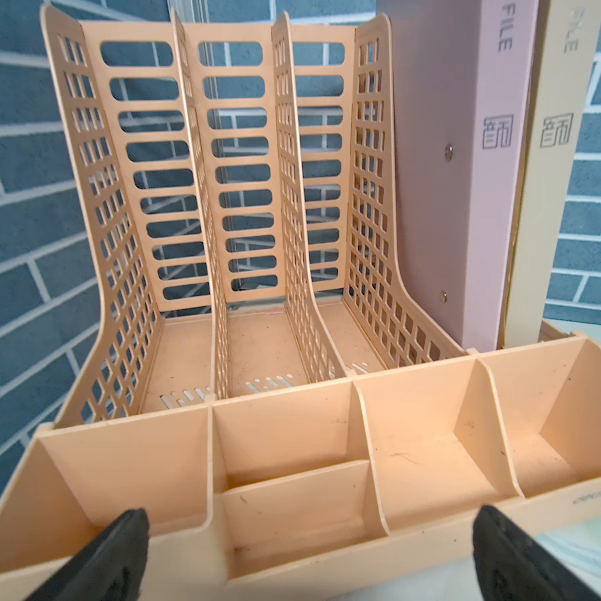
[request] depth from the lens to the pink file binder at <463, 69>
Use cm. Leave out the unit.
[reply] 16.5
